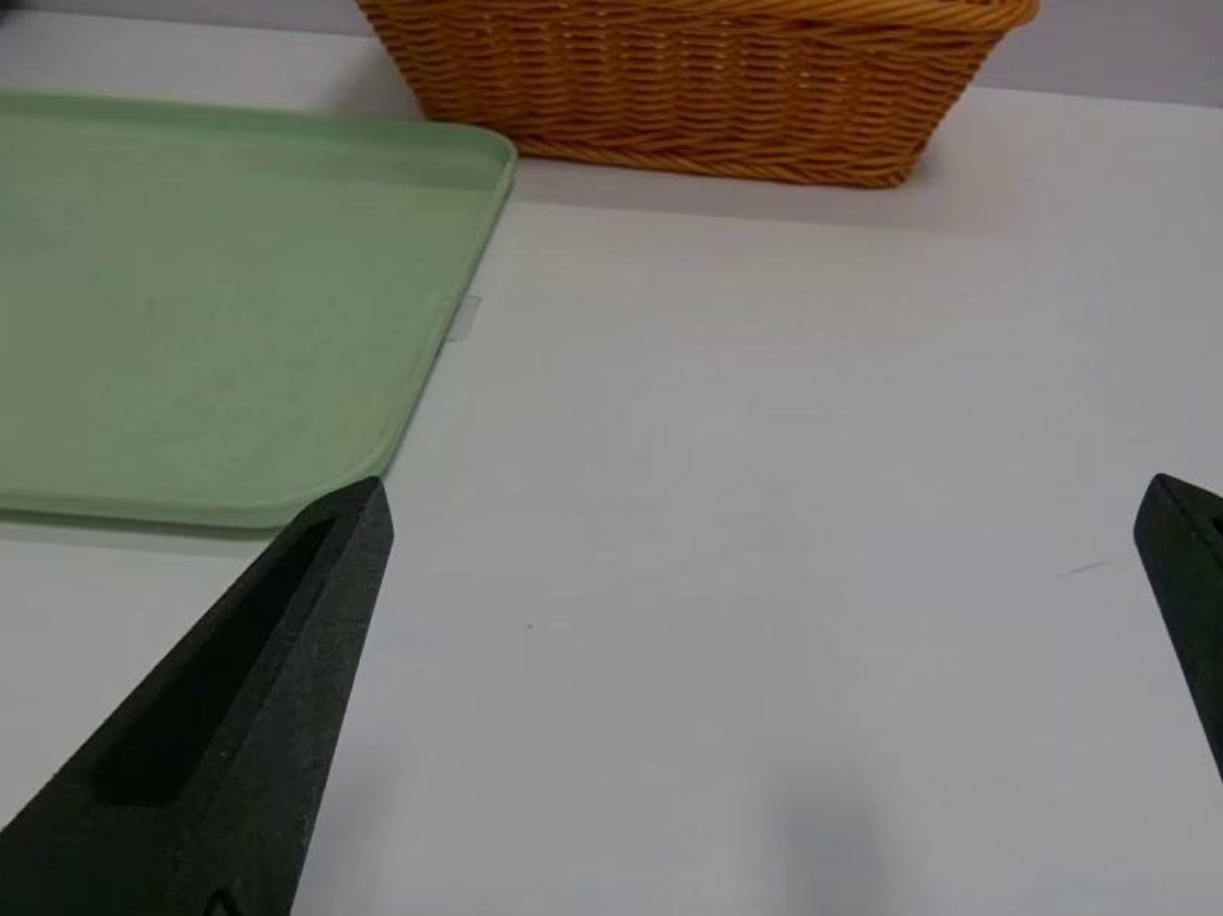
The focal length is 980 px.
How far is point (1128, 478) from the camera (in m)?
0.30
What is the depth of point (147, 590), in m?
0.24
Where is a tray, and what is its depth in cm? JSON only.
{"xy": [86, 307], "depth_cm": 33.3}
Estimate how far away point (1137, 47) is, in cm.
55.2
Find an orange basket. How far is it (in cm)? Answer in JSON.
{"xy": [746, 88], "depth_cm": 41.0}
